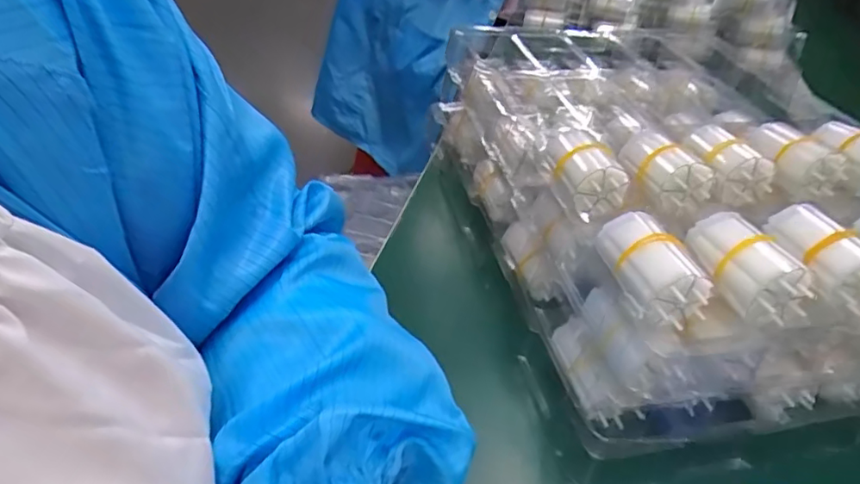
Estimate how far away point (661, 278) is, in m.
0.277
